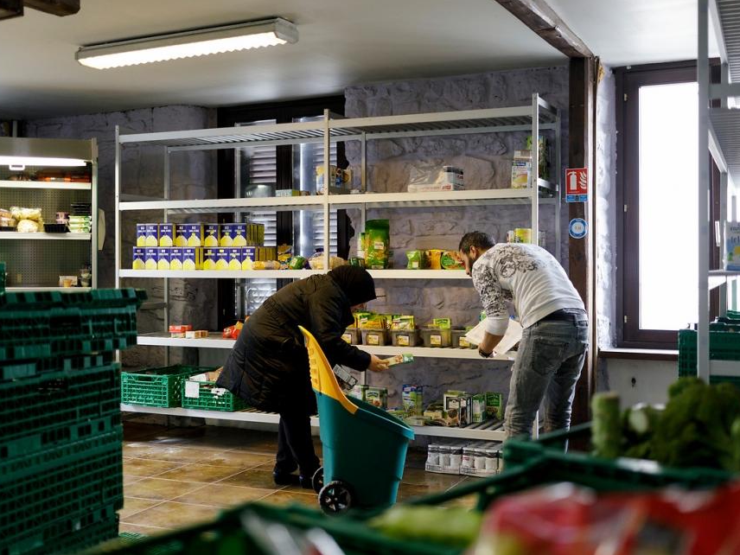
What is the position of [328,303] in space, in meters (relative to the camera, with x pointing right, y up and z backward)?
(-0.23, -0.15, -4.73)

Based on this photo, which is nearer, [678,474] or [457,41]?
[678,474]

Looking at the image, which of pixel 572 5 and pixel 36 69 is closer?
pixel 572 5

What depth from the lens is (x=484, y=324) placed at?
16.0 feet

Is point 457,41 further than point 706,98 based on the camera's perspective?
Yes

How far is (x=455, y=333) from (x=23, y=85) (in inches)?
157

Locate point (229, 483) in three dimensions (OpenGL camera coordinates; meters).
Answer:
(-0.88, -1.29, -5.32)

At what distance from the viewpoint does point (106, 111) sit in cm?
785

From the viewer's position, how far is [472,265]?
4.81m

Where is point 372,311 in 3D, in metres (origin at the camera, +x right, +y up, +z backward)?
(0.02, -0.25, -6.29)

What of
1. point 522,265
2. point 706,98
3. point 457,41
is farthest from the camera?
point 457,41

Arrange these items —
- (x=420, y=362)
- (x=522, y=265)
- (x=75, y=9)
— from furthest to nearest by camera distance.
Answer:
(x=420, y=362) → (x=522, y=265) → (x=75, y=9)

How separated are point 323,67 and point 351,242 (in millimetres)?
1386

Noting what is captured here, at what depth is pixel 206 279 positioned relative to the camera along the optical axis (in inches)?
295

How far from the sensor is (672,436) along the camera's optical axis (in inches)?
51.9

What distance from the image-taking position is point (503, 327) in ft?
14.8

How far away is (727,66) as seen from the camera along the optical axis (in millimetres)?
3366

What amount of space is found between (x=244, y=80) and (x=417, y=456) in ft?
10.2

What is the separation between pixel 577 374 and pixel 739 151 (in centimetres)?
149

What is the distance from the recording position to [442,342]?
18.8 ft

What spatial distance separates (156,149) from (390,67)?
2.59m

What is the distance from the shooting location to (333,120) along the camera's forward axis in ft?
19.8

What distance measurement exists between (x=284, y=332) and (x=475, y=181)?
2056mm
